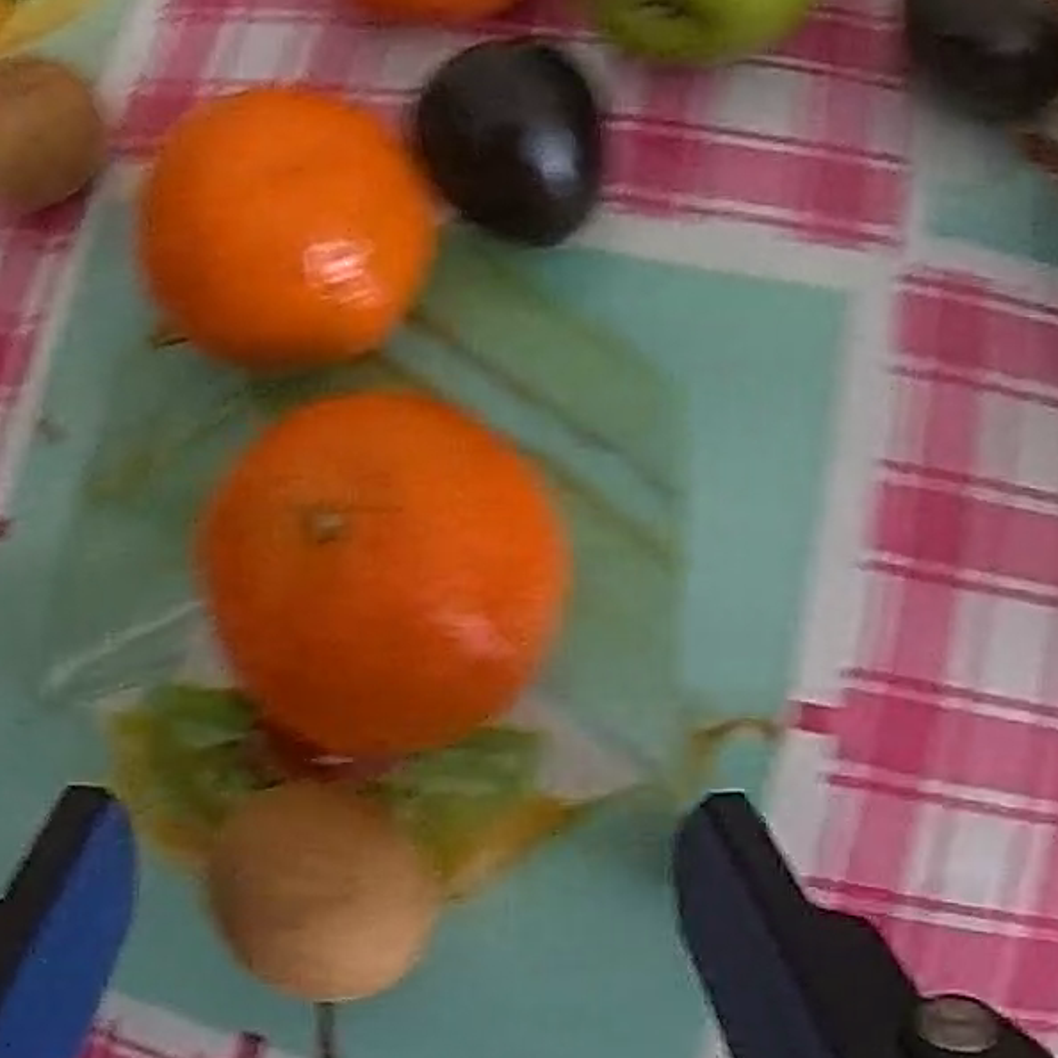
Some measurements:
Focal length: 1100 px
**Estimate depth: the small brown fruit located at (323, 912). No need to be exact.**
0.11 meters

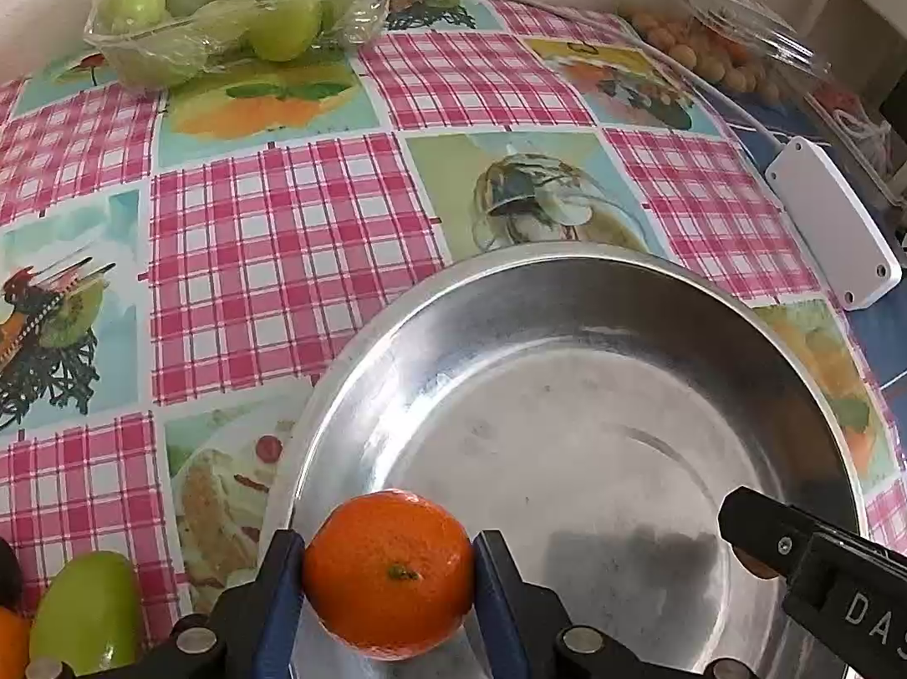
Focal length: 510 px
**Estimate depth: the checked tablecloth located at (267, 258). No need to be exact.**
0.20 meters

